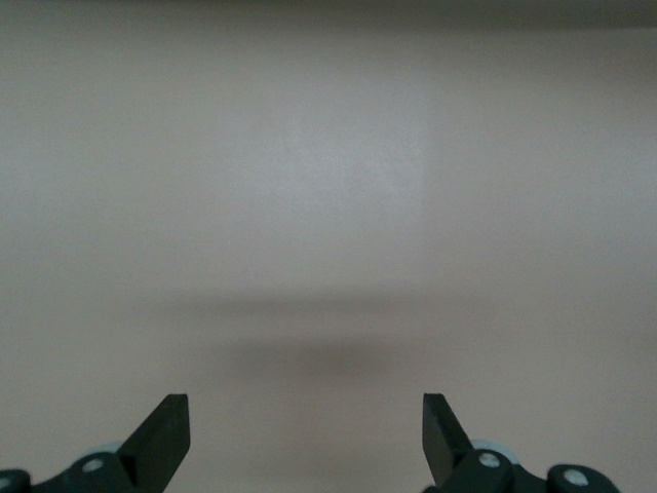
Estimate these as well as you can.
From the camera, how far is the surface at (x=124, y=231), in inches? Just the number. 22.0
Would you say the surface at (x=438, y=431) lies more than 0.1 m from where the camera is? Yes.
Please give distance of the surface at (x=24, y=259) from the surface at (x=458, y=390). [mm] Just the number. 649
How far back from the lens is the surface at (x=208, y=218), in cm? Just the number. 56.0
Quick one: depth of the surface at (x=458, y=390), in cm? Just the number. 58.1
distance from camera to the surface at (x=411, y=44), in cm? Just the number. 55.5
